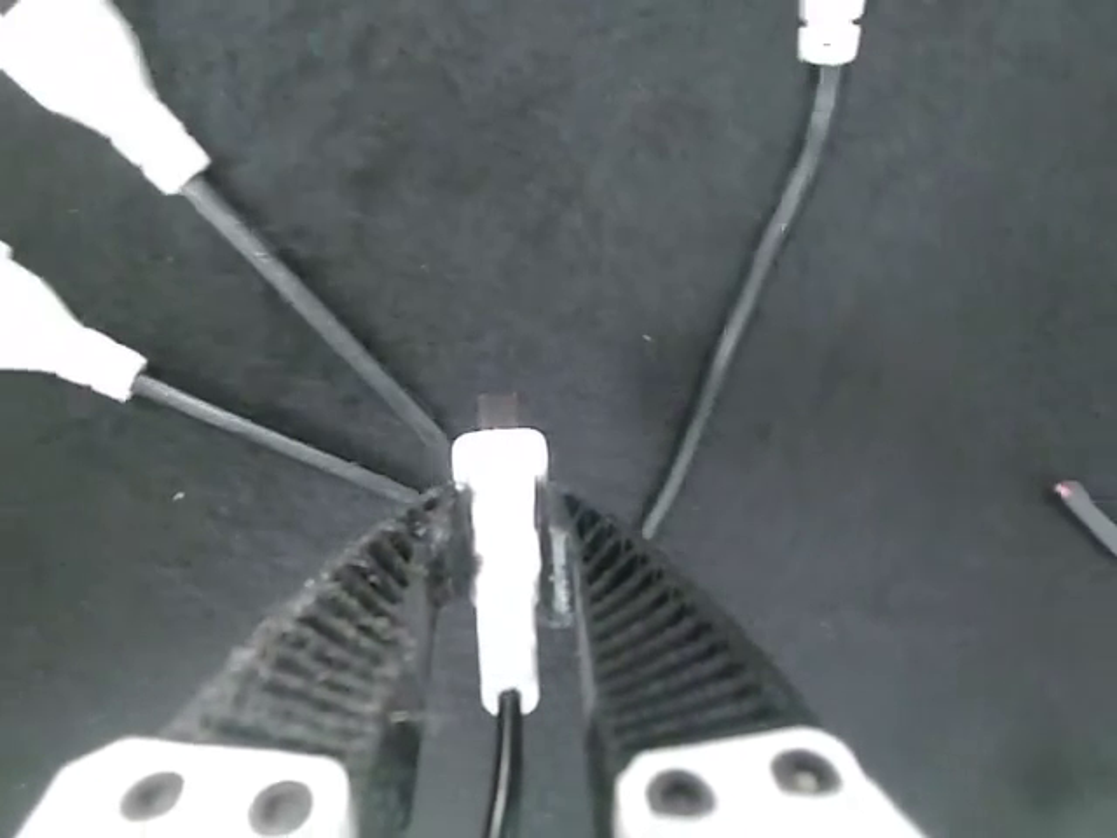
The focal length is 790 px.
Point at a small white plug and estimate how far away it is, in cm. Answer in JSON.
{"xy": [828, 34], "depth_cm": 15.2}
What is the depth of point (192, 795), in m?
0.07
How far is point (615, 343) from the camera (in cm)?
17.3
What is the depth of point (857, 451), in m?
0.18
